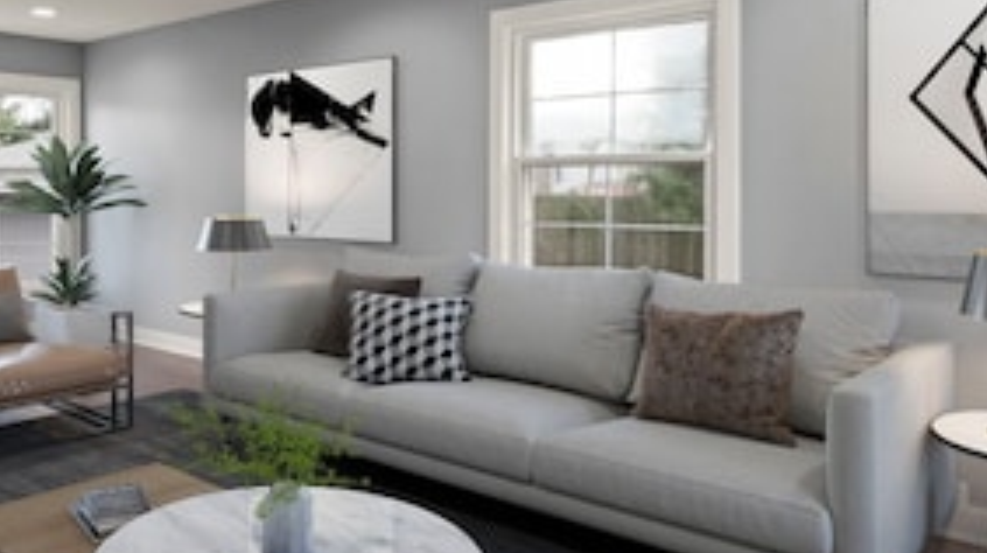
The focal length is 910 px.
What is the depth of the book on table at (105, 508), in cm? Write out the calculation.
Edge pixels: (80, 527), (141, 487)
Physical span ≈ 21.2 cm
Span in the image = √((141 − 80)² + (527 − 487)²) = 73 px
Distance from the camera = focal length × physical span ÷ span in the image = 910 × 21.2 ÷ 73 = 264.3 cm
